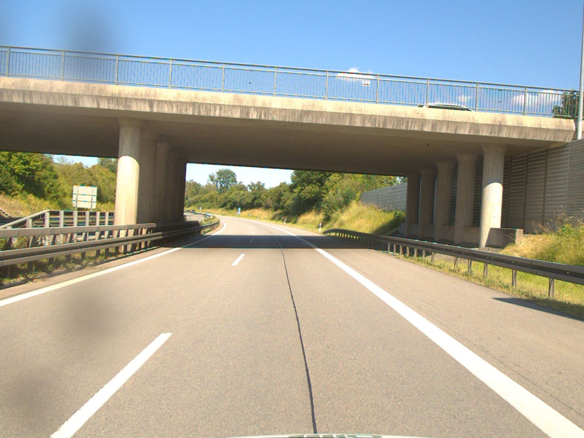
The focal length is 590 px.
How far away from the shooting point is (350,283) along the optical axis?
14.2m

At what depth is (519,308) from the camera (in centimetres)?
1020

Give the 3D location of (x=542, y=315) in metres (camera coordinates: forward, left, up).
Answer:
(9.62, -4.12, -1.51)

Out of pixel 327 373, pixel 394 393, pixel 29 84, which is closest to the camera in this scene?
pixel 394 393

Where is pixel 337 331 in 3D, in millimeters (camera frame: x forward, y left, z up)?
(8134, -629, -1477)

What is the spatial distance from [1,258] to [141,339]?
245 inches

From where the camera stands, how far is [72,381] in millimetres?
5680

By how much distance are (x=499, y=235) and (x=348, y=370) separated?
21.5 m

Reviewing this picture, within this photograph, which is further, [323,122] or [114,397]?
[323,122]

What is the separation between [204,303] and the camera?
10.8 m

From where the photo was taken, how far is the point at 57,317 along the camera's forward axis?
933cm

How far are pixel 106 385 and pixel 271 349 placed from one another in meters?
2.06

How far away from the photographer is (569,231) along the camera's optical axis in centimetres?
2063

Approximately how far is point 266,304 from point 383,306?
6.92 feet

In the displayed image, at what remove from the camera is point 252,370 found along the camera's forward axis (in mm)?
6067

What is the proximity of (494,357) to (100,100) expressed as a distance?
20.5 metres

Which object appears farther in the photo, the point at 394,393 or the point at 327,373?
the point at 327,373

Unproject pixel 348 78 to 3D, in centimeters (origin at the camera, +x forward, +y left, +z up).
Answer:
(2421, -232, 552)

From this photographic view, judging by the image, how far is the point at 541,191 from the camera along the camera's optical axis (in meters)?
27.0

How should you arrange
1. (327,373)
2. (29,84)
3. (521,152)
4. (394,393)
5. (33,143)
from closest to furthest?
1. (394,393)
2. (327,373)
3. (29,84)
4. (521,152)
5. (33,143)

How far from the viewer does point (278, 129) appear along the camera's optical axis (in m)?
26.2

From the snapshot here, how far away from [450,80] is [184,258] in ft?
42.3

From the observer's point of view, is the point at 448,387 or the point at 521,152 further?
the point at 521,152
